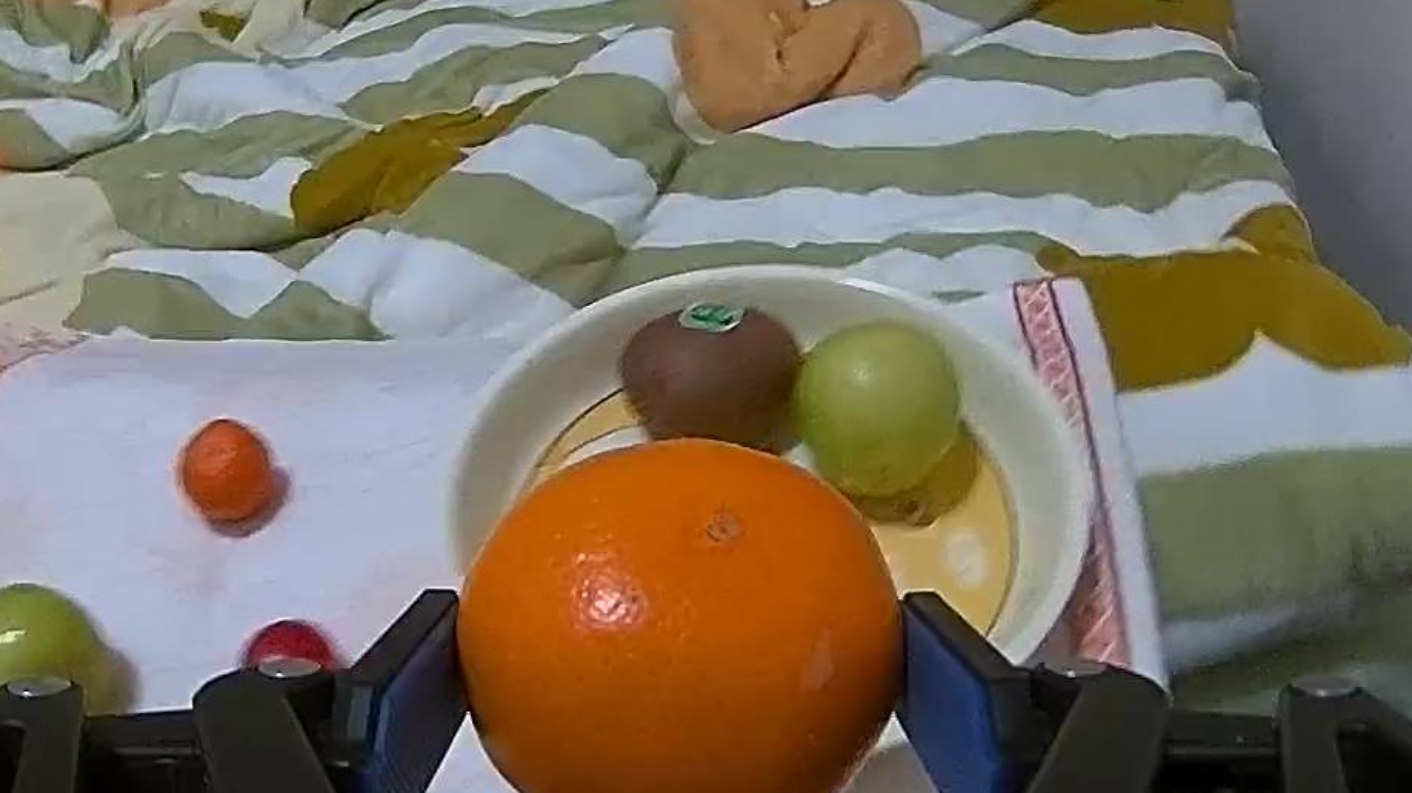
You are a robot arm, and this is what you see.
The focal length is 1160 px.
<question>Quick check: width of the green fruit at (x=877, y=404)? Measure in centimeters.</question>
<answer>5.4 centimeters</answer>
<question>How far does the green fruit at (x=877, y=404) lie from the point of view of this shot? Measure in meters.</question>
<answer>0.349 meters</answer>
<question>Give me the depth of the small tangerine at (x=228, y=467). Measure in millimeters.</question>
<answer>380 millimeters</answer>
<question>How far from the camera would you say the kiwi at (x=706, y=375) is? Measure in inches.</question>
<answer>14.7 inches</answer>
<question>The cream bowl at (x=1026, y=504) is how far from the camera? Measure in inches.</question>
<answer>14.0 inches</answer>
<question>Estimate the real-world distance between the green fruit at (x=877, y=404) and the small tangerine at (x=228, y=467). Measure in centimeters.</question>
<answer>22.1 centimeters</answer>
